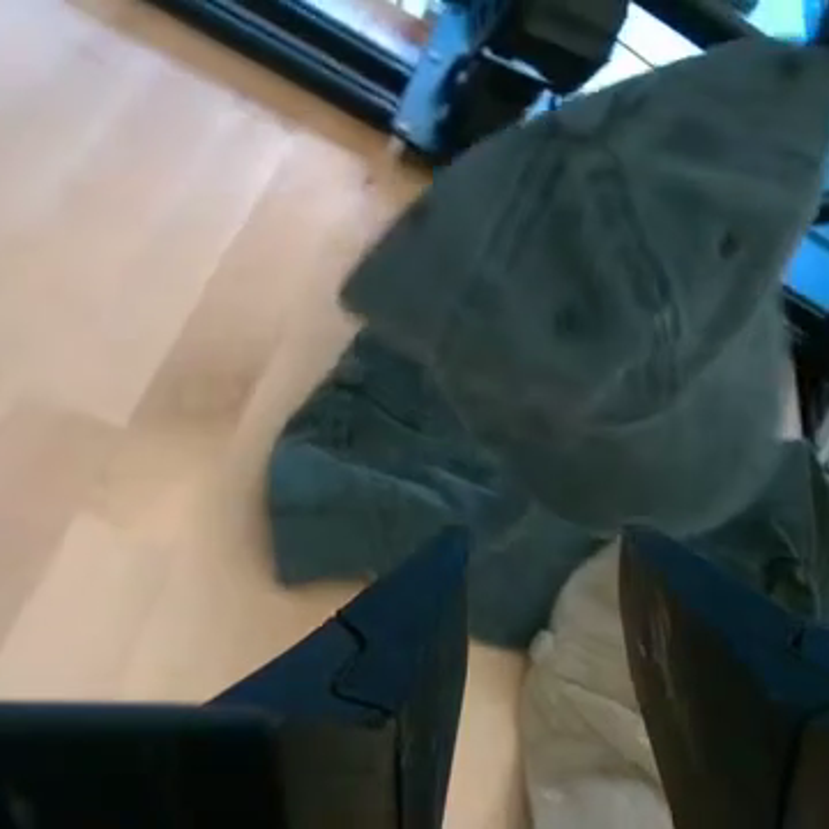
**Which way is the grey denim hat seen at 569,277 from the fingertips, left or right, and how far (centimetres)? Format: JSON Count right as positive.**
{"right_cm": 2.1}

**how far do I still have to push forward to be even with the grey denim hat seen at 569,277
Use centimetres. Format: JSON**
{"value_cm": 15.7}

